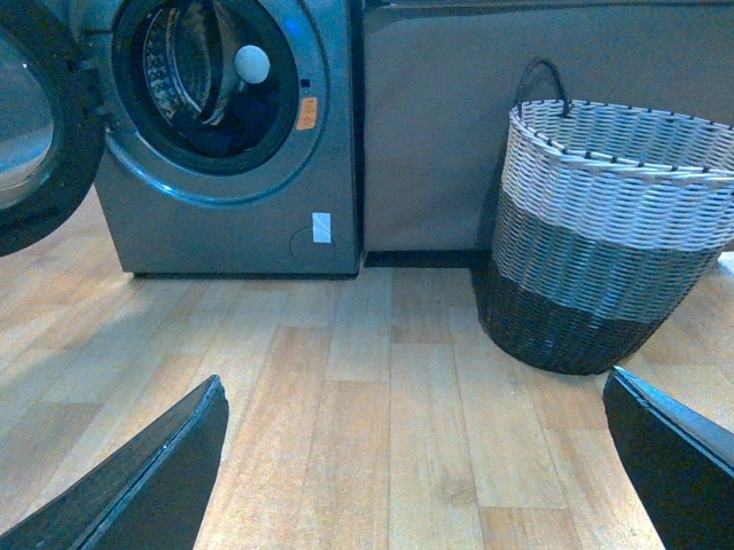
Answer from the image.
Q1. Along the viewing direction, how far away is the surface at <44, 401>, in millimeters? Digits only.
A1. 831

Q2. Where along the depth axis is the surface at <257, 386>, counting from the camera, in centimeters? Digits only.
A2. 84.9

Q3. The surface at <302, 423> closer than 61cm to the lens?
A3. No

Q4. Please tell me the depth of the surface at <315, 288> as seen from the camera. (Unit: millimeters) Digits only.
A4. 1116

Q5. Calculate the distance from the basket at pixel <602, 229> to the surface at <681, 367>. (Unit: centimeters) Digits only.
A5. 38.2

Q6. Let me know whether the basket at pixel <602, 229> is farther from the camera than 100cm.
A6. No

